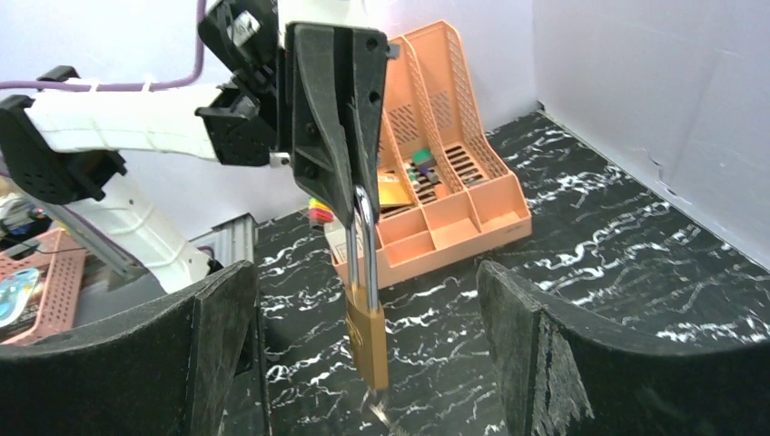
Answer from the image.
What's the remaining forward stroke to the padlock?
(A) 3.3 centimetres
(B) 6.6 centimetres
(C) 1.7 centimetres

C

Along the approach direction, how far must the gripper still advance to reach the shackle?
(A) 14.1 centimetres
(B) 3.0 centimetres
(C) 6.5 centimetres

C

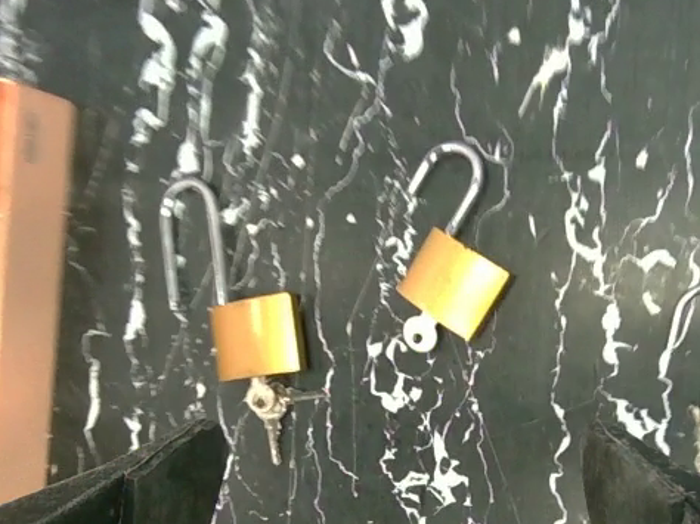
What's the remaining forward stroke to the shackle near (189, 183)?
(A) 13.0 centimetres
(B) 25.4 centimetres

B

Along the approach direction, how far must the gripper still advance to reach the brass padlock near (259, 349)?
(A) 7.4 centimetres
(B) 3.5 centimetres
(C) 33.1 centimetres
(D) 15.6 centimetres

D

